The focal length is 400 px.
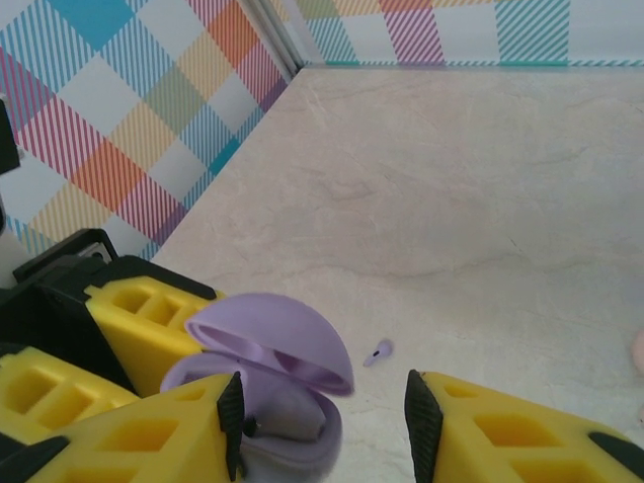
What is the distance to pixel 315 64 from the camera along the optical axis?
2.653 ft

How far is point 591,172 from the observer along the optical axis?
1.373ft

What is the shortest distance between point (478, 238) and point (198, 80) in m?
0.562

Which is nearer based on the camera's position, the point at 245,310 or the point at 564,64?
the point at 245,310

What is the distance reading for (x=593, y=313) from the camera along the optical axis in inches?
13.72

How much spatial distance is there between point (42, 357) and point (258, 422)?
59 mm

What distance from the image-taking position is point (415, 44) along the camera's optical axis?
63.8 centimetres

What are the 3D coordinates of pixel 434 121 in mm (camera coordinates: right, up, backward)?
(158, 169, -559)

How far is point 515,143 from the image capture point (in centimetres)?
48.1

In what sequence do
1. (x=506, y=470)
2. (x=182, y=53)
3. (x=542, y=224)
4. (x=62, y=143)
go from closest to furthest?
(x=506, y=470)
(x=542, y=224)
(x=62, y=143)
(x=182, y=53)

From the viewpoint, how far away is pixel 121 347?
0.123 m

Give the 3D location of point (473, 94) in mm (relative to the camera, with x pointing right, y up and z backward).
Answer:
(211, 205, -556)

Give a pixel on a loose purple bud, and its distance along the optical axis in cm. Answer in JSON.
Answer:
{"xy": [378, 351], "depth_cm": 41.1}

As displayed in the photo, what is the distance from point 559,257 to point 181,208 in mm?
630

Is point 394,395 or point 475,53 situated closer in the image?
point 394,395

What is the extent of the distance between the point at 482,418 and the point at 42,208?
2.249 feet

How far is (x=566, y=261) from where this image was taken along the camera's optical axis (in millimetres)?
381

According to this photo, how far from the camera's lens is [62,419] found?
9.2cm
